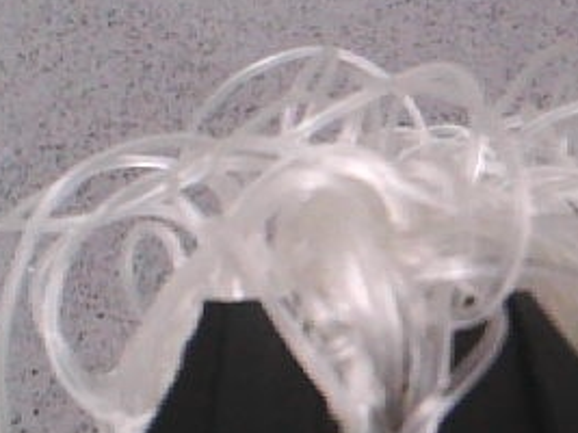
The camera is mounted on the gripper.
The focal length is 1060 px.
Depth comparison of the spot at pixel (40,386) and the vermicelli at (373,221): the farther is the spot at pixel (40,386).
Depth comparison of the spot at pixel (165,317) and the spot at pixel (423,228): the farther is the spot at pixel (165,317).
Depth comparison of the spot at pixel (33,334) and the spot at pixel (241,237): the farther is the spot at pixel (33,334).
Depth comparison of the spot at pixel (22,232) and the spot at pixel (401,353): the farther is the spot at pixel (22,232).
